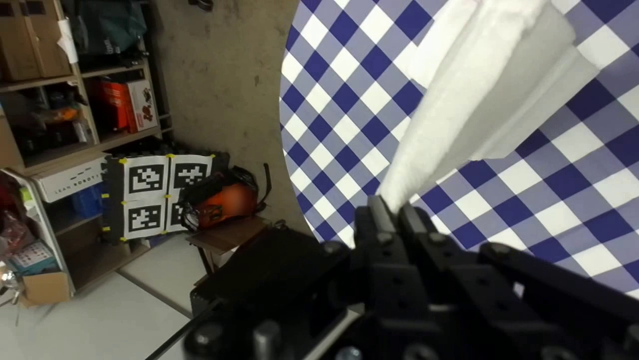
Q1. Let me know the depth of the surface at (200, 204). Roughly is fine.
A1. 1.8 m

Q2. What's the camera's distance to the surface at (561, 253)? Roughly is fine.
A2. 0.6 m

Q3. Depth to the surface at (116, 246), please. Roughly is fine.
A3. 2.3 m

Q4. Judging from the image, how far is the surface at (200, 204) from the surface at (116, 246)? Roughly is fine.
A4. 0.8 m

Q5. What's the depth of the surface at (214, 261) in this frame? Roughly is fine.
A5. 2.1 m

Q6. Given 1.3 m, is the surface at (408, 76) nearer the camera than that? Answer yes or no.
A6. yes

Q7. How far away from the viewer does the surface at (196, 169) sit? Roughly is fine.
A7. 2.1 m

